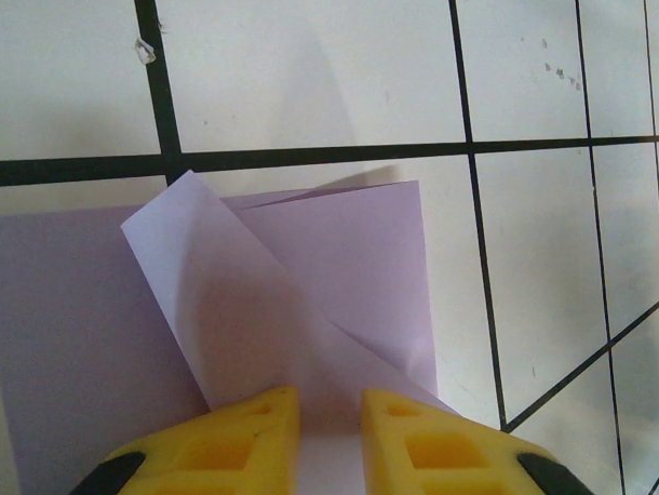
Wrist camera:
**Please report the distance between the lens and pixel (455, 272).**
137 mm.

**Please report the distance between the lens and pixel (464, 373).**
138 mm.

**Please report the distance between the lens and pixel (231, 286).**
82 mm.

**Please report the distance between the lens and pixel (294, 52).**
100 mm.

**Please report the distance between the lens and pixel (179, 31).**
84 mm.

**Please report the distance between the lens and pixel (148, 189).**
79 mm.

